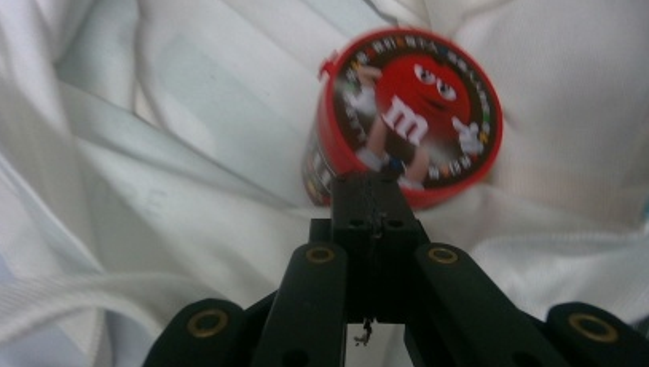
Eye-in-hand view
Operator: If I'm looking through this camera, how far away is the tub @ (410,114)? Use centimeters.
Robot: It's 11.3 cm away.
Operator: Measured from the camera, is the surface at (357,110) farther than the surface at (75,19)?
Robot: no
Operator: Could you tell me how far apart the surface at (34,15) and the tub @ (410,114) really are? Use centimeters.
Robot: They're about 14.4 cm apart.
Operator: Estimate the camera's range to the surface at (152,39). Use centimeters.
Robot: Estimated at 18.6 cm.
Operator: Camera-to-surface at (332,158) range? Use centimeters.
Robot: 10.3 cm, roughly.
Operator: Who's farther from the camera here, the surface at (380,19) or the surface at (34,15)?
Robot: I think the surface at (380,19).
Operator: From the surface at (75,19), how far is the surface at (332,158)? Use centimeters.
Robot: 13.5 cm
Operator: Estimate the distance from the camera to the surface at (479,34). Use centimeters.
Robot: Roughly 16.0 cm.
